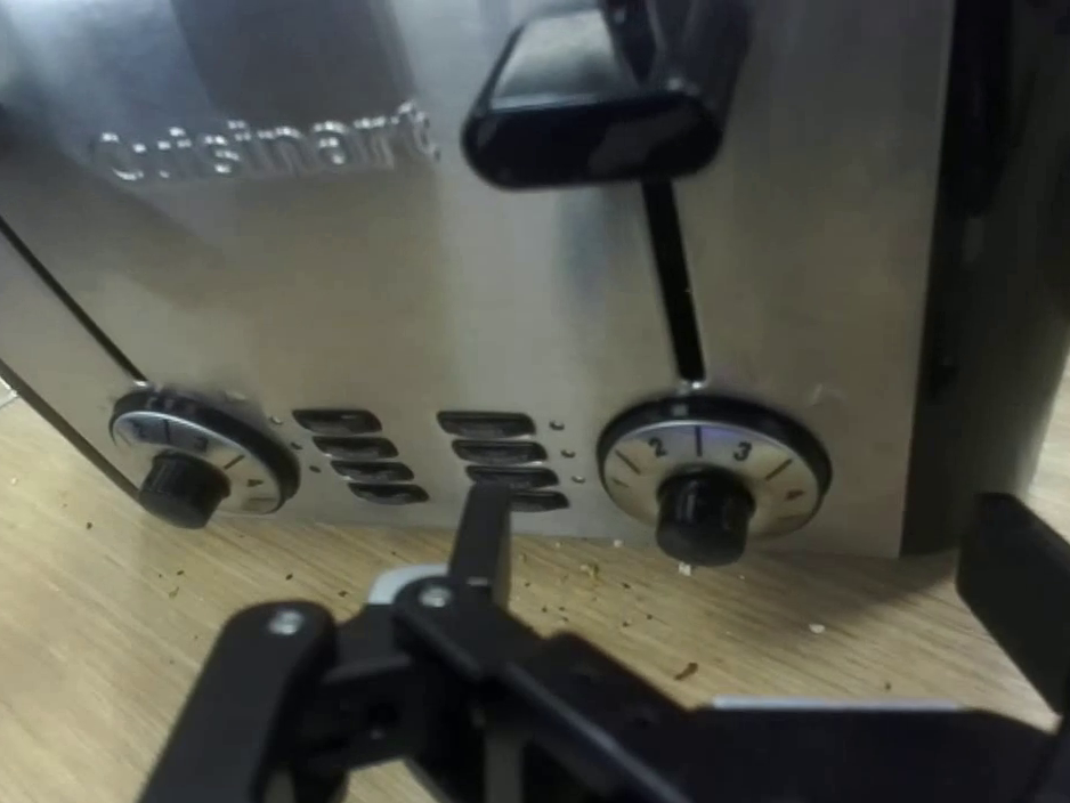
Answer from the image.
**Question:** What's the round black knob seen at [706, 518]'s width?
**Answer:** 1.9 centimetres

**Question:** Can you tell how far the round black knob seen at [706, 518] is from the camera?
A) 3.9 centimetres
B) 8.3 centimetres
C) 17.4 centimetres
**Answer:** C)

